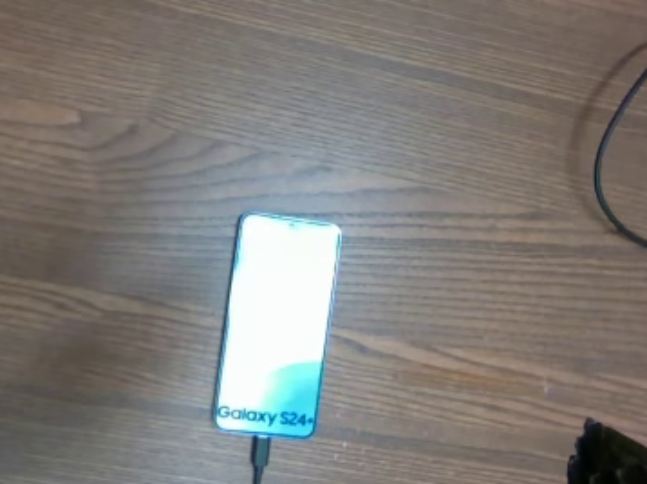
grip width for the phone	7cm
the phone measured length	16cm
